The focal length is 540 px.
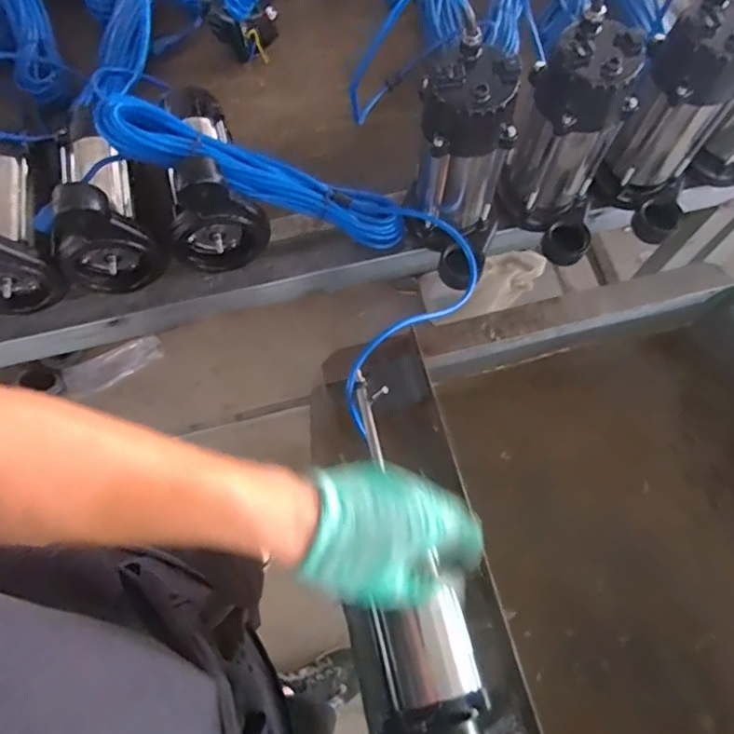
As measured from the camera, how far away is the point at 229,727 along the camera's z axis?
1.147 feet

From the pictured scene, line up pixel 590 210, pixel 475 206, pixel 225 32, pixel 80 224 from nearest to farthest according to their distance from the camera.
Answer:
pixel 80 224 → pixel 475 206 → pixel 590 210 → pixel 225 32

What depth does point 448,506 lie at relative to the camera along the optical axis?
1.319 feet

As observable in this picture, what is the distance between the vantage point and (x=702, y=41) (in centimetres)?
51.8

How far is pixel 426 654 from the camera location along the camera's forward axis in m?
0.48

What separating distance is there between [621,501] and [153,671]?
0.63 meters

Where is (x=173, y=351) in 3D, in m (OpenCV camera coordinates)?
(-0.544, -0.043, 1.516)

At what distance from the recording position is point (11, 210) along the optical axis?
0.67m

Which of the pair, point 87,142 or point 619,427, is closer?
point 87,142

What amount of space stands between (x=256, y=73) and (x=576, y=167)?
0.53 m

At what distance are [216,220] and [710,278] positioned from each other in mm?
622

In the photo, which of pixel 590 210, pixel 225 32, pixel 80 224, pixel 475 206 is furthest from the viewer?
pixel 225 32

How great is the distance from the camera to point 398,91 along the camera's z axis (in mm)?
794

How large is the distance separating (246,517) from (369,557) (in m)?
0.09

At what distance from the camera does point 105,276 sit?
2.269 ft

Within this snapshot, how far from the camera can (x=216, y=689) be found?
0.34m

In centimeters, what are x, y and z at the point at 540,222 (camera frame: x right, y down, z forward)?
(22.5, -18.7, 69.6)

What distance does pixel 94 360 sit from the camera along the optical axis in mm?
1495

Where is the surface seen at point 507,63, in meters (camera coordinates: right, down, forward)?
(0.131, -0.284, 0.504)

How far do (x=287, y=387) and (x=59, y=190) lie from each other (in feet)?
3.01

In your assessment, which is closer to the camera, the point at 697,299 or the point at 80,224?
the point at 80,224

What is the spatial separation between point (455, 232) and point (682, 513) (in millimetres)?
468
